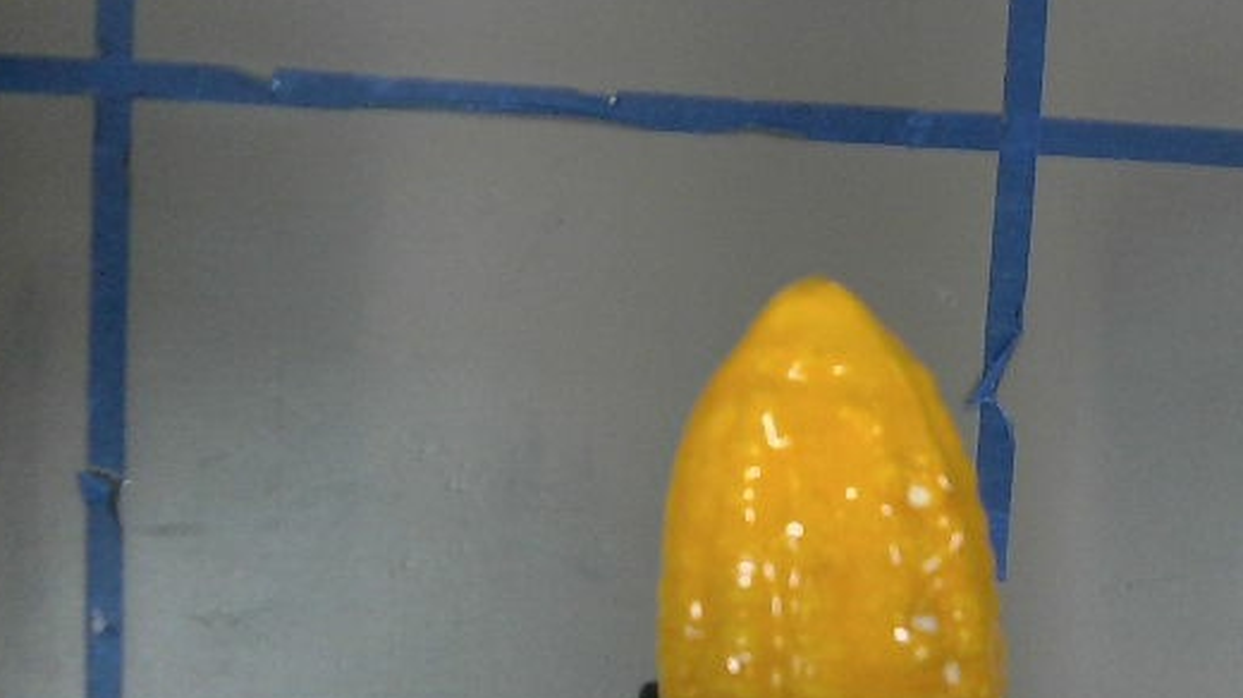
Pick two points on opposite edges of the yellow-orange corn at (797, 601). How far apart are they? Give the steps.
Actual size ≈ 3.9 cm
Endpoints: (660, 601), (995, 601)
Size in pixels = 995 − 660 = 335 px
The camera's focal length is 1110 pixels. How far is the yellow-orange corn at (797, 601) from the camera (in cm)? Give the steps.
Depth = focal length × actual size ÷ size in pixels = 1110 × 3.9 ÷ 335 = 12.9 cm
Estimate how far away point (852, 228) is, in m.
0.336
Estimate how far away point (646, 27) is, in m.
0.334
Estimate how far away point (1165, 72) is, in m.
0.335
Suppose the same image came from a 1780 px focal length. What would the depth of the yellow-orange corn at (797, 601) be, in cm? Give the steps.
Depth = focal length × actual size ÷ size in pixels = 1780 × 3.9 ÷ 335 = 20.7 cm
